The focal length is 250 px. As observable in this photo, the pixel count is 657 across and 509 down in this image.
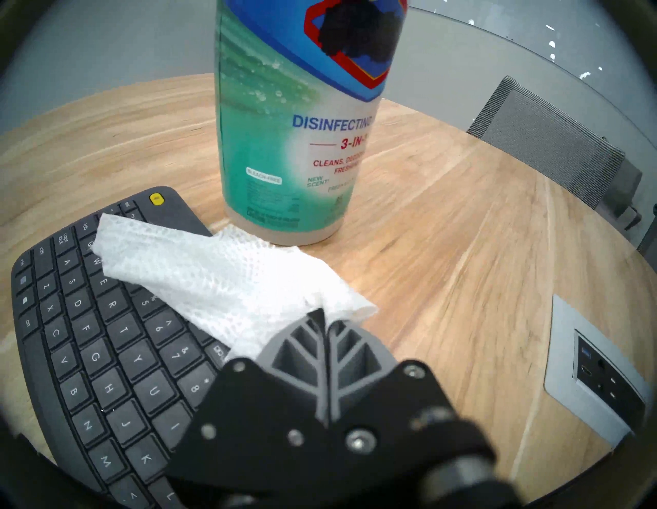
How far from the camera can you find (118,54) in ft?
3.478

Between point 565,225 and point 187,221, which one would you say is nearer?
point 187,221

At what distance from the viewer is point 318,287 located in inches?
5.39

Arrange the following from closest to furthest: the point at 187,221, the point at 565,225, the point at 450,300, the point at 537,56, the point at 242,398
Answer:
the point at 242,398 → the point at 187,221 → the point at 450,300 → the point at 565,225 → the point at 537,56

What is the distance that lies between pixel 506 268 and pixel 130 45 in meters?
1.950

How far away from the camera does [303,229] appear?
0.181 m

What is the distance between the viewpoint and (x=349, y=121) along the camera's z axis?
5.26 inches

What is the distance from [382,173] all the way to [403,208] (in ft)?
0.237

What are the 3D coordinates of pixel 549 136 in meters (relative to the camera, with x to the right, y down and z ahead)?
(0.661, -0.327, 0.608)

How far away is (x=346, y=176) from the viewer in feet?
0.549

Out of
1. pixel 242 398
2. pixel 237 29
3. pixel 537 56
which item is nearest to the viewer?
pixel 242 398

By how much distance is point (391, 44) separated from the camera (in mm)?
118

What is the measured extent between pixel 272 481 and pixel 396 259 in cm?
18.7

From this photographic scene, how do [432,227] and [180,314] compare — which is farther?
[432,227]

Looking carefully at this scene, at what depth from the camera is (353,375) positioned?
0.264 feet

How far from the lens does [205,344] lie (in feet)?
0.370

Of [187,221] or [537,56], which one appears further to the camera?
[537,56]

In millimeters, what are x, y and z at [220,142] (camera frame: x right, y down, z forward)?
(-69, -69, 157)

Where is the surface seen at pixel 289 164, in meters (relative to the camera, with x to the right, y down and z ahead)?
(-0.021, -0.048, 0.142)

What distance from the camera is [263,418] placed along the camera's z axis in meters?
0.056

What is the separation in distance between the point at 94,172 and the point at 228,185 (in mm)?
173

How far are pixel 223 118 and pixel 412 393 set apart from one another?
162 mm

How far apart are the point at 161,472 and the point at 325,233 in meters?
0.172
